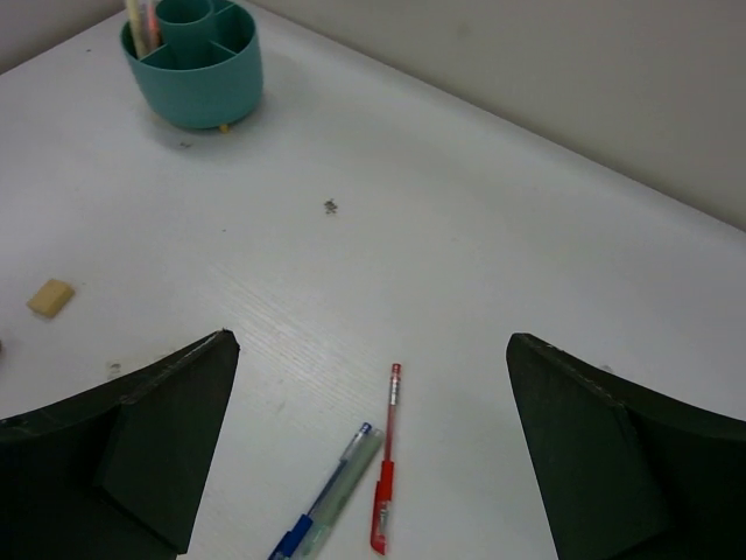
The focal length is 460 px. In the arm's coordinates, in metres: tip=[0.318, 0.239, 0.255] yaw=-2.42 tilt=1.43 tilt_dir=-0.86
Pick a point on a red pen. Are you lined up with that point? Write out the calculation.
Red pen: pixel (385, 489)
Spot straight below the gripper: (353, 479)
Gap right in the picture ≈ 0.025 m
Gap up in the picture ≈ -0.007 m
Picture right, in the arm's axes = (cos(yaw), sin(yaw)) = (cos(-2.42), sin(-2.42)) = (-0.751, -0.661)
Picture up, in the arm's axes = (-sin(yaw), cos(yaw)) = (0.661, -0.751)
Move = gap right × picture right + gap up × picture up = 0.025 × (-0.751, -0.661) + (-0.007) × (0.661, -0.751) = (-0.023, -0.011) m
Goal = tip + move = (0.318, 0.239) + (-0.023, -0.011) = (0.295, 0.228) m
Length of the move = √((-0.023)² + (-0.011)²) = 0.025 m
Lined up (within 0.02 m)? 0.025 ≥ 0.02, so no
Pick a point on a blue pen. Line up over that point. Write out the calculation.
Blue pen: pixel (288, 541)
Spot straight below the gripper: (353, 479)
Gap right in the picture ≈ -0.046 m
Gap up in the picture ≈ -0.043 m
Picture right, in the arm's axes = (cos(yaw), sin(yaw)) = (cos(-2.42), sin(-2.42)) = (-0.751, -0.661)
Picture up, in the arm's axes = (-sin(yaw), cos(yaw)) = (0.661, -0.751)
Move = gap right × picture right + gap up × picture up = -0.046 × (-0.751, -0.661) + (-0.043) × (0.661, -0.751) = (0.006, 0.063) m
Goal = tip + move = (0.318, 0.239) + (0.006, 0.063) = (0.324, 0.302) m
Length of the move = √(0.006² + 0.063²) = 0.063 m
Already lined up (within 0.02 m)? 0.063 ≥ 0.02, so no
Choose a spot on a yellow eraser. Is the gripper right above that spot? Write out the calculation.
Yellow eraser: pixel (55, 292)
Spot straight below the gripper: (353, 479)
Gap right in the picture ≈ -0.283 m
Gap up in the picture ≈ 0.155 m
Picture right, in the arm's axes = (cos(yaw), sin(yaw)) = (cos(-2.42), sin(-2.42)) = (-0.751, -0.661)
Picture up, in the arm's axes = (-sin(yaw), cos(yaw)) = (0.661, -0.751)
Move = gap right × picture right + gap up × picture up = -0.283 × (-0.751, -0.661) + 0.155 × (0.661, -0.751) = (0.315, 0.071) m
Goal = tip + move = (0.318, 0.239) + (0.315, 0.071) = (0.633, 0.310) m
Length of the move = √(0.315² + 0.071²) = 0.323 m
Lined up (within 0.02 m)? 0.323 ≥ 0.02, so no
